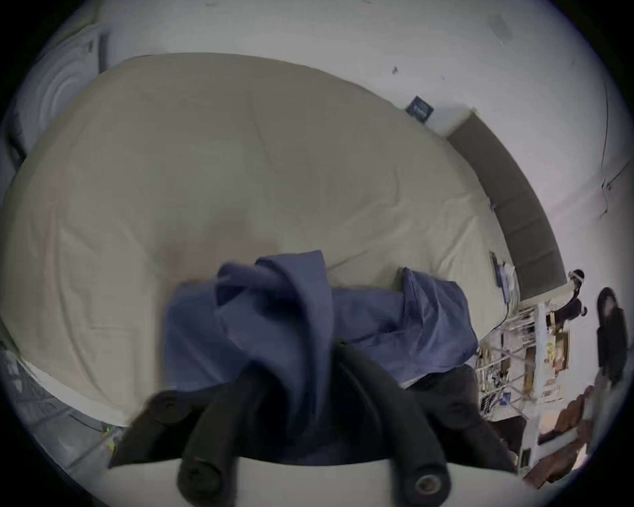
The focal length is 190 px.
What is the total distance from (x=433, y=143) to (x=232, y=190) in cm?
92.5

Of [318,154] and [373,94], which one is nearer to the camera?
[318,154]

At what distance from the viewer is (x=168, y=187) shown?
19.4 centimetres

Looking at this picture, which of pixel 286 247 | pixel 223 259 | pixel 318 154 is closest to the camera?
pixel 223 259

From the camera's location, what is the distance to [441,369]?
0.231 meters

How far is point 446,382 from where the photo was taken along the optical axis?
267mm

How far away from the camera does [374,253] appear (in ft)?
0.935

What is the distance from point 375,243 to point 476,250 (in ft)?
1.516

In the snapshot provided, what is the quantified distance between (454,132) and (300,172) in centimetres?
130.5

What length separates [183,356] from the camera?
0.129 meters

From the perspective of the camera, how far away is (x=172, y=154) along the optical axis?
0.692 feet

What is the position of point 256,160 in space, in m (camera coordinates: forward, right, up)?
(0.262, -0.093, 0.142)

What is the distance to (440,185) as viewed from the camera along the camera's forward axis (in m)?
0.514

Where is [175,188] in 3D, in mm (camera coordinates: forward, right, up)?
(198, -186, 85)

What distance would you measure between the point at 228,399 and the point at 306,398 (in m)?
0.044

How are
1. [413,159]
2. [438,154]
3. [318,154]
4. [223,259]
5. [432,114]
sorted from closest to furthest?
[223,259] → [318,154] → [413,159] → [438,154] → [432,114]

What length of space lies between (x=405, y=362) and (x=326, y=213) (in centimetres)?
23.5

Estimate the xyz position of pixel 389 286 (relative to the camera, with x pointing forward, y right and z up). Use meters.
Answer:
(0.275, 0.110, -0.050)

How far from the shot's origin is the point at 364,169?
36.0cm

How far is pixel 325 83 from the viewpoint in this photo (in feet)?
1.739

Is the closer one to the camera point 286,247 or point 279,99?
point 286,247

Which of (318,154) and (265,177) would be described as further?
(318,154)

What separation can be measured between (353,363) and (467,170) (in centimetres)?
115.0
